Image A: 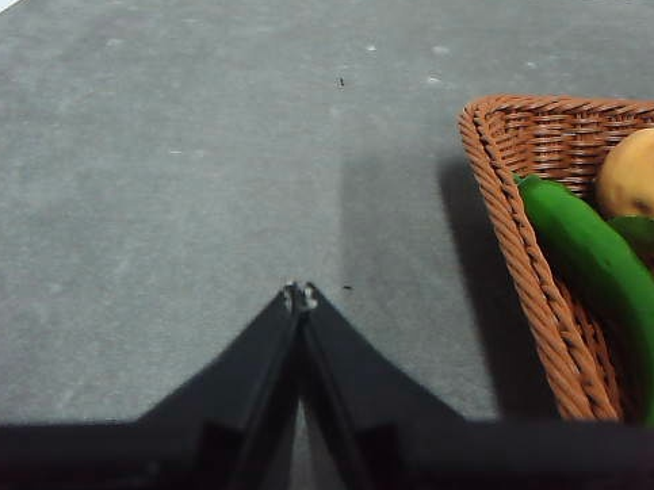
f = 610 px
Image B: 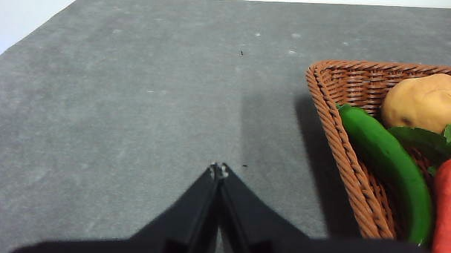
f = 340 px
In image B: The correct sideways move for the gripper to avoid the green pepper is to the left.
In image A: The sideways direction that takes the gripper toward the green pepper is right.
